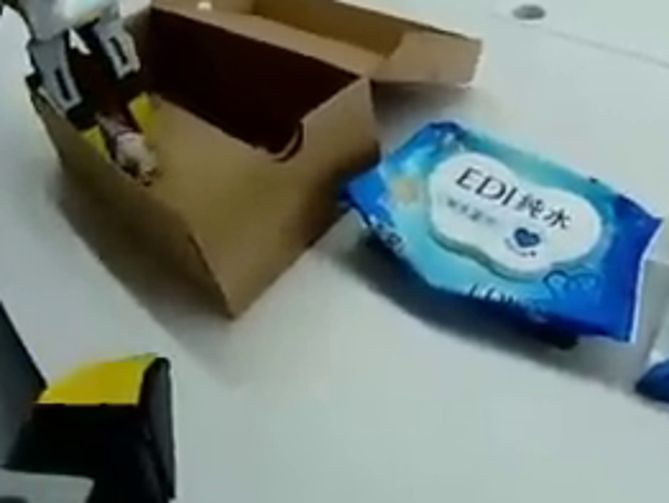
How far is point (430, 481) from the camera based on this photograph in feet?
0.82

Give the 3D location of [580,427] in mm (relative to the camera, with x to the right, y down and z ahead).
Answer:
(119, 97, 248)

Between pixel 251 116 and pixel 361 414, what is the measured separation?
0.27m

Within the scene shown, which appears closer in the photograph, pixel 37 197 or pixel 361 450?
pixel 361 450

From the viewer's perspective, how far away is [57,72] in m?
0.38

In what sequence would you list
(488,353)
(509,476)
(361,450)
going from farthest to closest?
1. (488,353)
2. (361,450)
3. (509,476)

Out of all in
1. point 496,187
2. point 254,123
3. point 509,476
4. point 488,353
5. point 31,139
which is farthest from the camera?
point 31,139

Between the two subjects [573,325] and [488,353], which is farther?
[488,353]

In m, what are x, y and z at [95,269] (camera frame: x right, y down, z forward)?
(-0.181, 0.022, 0.381)

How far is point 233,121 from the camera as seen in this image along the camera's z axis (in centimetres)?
46.7

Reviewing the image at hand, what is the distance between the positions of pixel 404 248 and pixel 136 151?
25.0 centimetres

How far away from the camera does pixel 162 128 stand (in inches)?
19.01

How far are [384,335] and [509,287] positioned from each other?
78 mm

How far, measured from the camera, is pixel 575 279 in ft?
0.88

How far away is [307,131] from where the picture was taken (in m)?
0.31

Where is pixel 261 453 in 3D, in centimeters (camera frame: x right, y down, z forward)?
(-4.3, 10.9, 27.5)

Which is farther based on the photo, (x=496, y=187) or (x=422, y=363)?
(x=496, y=187)

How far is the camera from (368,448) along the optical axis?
0.879 feet

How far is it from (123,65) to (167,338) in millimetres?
232

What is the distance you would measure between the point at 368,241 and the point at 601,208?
152 millimetres

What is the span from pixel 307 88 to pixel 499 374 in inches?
9.22

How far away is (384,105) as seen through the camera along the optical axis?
458mm

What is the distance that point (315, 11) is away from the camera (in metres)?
0.53
